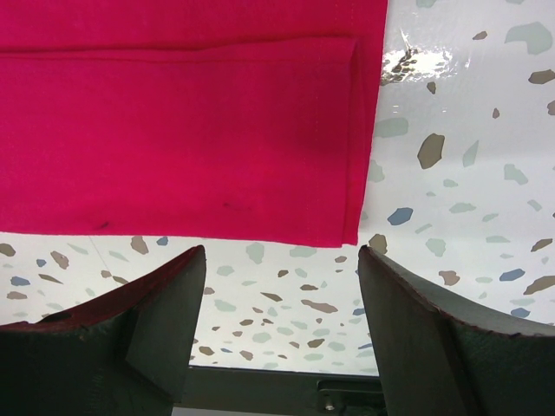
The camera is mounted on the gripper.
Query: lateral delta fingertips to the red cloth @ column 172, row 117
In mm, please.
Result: Left by 55 mm.
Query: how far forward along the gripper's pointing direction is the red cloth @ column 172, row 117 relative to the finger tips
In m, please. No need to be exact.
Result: 0.06 m.
